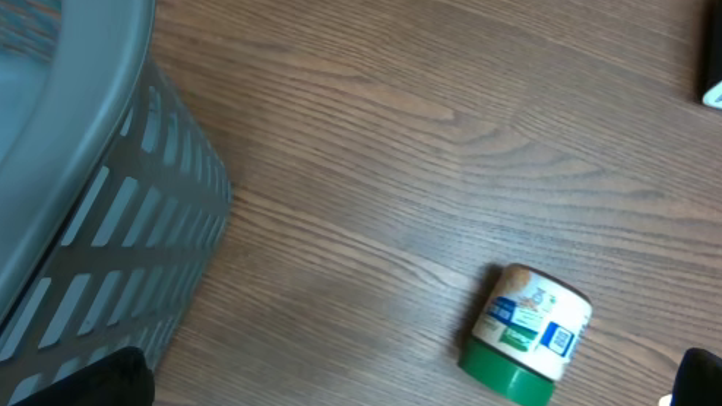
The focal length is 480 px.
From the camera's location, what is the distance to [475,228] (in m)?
0.37

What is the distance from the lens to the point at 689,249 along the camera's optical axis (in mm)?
370

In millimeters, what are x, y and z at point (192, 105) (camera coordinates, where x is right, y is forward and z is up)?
(-135, 390, 78)

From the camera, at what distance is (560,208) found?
37.6 cm

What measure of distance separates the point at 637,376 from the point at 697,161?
0.18 meters

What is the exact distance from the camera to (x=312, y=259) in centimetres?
37.3

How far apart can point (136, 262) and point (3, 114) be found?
241mm

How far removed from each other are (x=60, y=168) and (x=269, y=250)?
0.28m

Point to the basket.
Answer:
[54, 240]

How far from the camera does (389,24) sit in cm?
39.8

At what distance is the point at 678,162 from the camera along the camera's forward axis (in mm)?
379

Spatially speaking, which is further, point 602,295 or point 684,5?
point 684,5

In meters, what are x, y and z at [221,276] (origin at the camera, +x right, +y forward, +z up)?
(-0.107, 0.372, -0.057)

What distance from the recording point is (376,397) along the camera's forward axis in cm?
35.9

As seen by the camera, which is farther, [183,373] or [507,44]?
[507,44]

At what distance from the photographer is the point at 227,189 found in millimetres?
327

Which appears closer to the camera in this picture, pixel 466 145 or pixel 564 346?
pixel 564 346

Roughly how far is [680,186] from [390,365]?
0.28m
